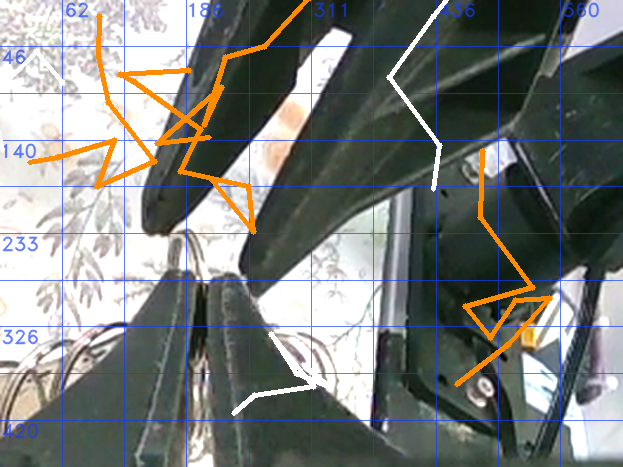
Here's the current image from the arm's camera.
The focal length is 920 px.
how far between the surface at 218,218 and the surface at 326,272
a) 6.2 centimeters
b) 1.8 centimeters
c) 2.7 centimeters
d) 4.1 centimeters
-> a
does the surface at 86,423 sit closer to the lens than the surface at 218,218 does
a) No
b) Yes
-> b
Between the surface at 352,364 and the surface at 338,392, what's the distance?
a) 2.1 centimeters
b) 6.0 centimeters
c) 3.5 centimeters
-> a
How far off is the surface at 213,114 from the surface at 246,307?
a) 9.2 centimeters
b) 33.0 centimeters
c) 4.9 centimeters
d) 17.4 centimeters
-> c
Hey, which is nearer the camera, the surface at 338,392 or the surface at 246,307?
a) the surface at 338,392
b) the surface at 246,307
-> b
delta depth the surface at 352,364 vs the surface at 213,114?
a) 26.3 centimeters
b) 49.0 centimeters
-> a
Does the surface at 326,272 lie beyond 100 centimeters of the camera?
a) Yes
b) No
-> b
